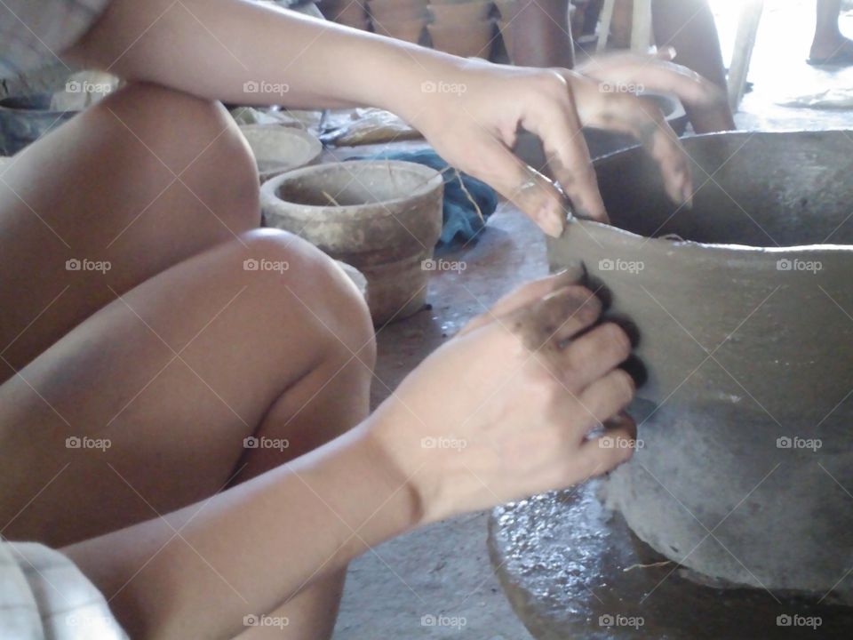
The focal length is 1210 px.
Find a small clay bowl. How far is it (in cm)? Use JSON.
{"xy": [280, 148], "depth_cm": 171.9}
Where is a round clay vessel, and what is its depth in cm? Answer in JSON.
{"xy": [365, 224], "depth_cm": 134.8}
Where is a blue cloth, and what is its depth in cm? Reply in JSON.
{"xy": [453, 196], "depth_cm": 163.7}
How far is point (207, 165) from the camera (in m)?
0.952
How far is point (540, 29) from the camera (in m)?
1.675
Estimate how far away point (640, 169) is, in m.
0.920
